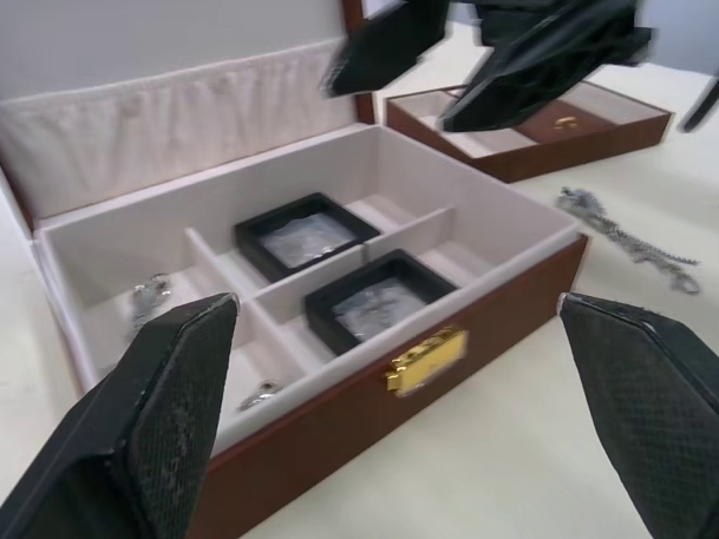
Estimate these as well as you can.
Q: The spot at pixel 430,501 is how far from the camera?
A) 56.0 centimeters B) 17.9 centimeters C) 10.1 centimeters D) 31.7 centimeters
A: B
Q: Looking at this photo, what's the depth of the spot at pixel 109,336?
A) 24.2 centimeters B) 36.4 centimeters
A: A
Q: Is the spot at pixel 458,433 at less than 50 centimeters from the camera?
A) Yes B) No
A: A
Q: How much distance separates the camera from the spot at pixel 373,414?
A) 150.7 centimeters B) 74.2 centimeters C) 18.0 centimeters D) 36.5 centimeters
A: C
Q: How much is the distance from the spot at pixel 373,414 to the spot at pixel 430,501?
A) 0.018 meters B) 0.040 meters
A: B
